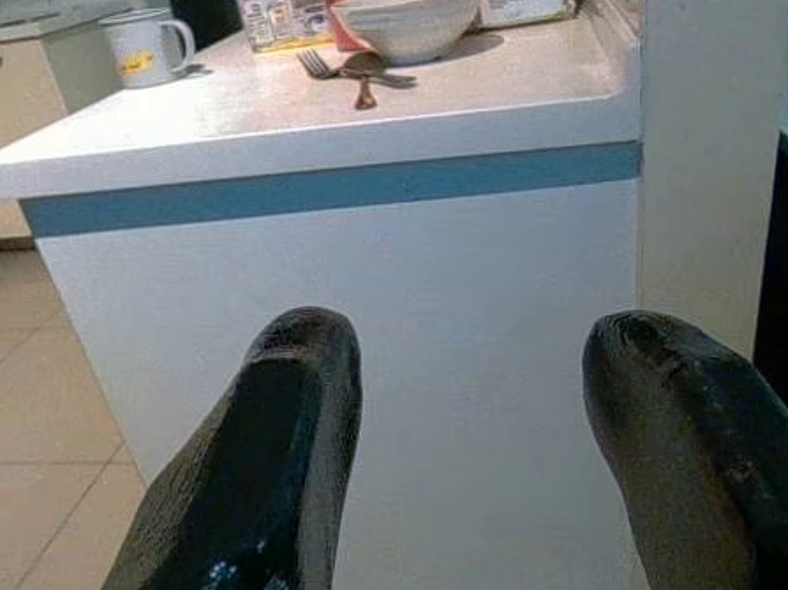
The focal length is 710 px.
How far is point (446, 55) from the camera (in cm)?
72.3
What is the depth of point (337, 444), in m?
0.08
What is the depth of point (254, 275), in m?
0.63
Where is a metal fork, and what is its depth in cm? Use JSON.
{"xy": [316, 66], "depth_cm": 74.4}
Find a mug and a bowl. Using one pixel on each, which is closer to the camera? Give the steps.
Mug: pixel (147, 57), depth ≈ 81.3 cm
Bowl: pixel (413, 23), depth ≈ 67.1 cm
Comparison: 67.1 < 81.3
Closer to the camera: bowl
